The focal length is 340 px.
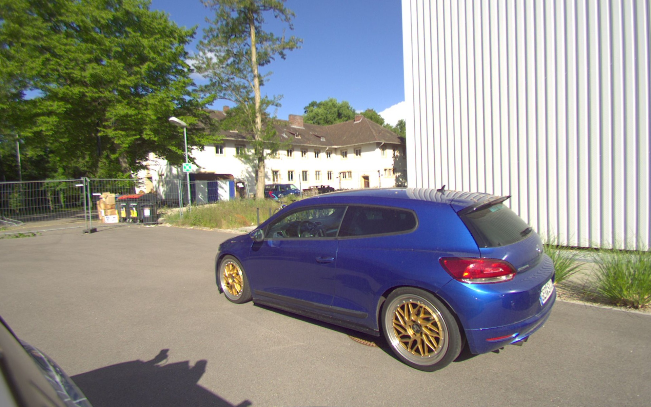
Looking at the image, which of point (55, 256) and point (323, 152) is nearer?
point (55, 256)

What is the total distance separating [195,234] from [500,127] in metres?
9.04

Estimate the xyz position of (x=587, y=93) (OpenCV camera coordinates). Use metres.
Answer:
(4.36, -1.72, 5.52)

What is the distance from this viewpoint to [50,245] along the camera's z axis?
9.45 metres

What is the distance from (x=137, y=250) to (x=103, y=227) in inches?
348

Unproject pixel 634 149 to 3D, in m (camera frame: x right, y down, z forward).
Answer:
(4.77, -0.78, 5.14)

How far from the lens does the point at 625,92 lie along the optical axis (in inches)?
205

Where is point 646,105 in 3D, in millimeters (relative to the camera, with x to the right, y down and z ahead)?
(4862, -1405, 5042)

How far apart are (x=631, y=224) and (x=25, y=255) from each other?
1191 cm

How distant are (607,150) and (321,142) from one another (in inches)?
1910

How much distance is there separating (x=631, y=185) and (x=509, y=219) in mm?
4312

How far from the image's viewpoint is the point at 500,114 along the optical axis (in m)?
6.41

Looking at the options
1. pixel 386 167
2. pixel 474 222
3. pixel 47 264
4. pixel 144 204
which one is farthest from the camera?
pixel 386 167

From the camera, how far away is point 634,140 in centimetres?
519

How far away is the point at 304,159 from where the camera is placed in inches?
1966

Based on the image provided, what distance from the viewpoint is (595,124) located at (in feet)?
17.9

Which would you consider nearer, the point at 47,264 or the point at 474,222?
the point at 474,222

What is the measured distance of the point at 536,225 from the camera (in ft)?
8.99

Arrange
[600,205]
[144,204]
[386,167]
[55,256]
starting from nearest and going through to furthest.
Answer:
1. [600,205]
2. [55,256]
3. [144,204]
4. [386,167]

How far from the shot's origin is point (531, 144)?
6.12 meters

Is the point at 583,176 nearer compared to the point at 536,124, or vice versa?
the point at 583,176

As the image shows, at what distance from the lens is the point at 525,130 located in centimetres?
612

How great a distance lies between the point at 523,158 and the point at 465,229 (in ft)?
15.2
